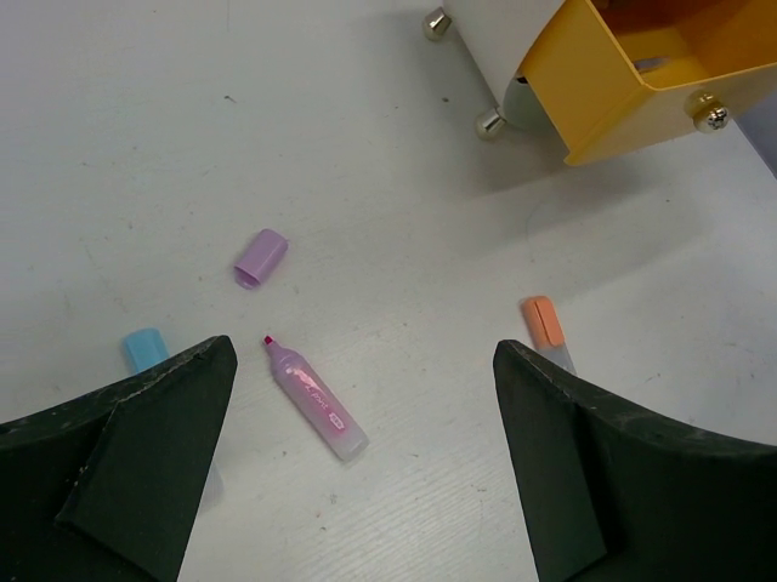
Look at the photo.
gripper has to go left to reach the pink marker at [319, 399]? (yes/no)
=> yes
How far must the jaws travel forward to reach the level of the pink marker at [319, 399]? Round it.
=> around 0.07m
